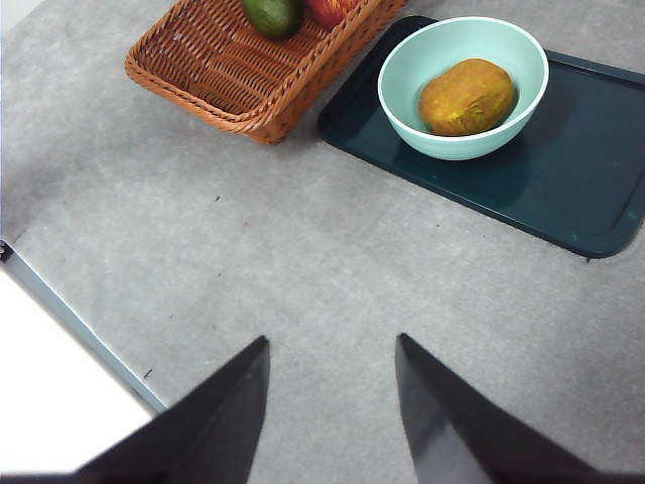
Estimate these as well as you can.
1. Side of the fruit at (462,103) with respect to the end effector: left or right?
right
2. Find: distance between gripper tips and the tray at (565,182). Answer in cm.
28.3
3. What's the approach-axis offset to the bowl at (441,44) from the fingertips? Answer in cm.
30.1
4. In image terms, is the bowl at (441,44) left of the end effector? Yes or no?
No
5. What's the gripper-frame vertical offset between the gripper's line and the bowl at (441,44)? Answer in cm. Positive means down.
-8.6
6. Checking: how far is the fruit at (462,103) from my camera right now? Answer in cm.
33.6
